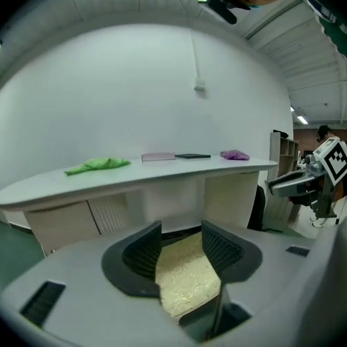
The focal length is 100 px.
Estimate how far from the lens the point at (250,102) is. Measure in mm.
767 mm.
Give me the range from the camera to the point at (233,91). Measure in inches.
28.1 in.
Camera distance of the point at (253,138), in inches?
33.6 in.
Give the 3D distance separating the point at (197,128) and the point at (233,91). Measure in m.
0.563 m.
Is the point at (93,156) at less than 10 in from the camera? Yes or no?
No.
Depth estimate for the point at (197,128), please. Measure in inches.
28.8 in.
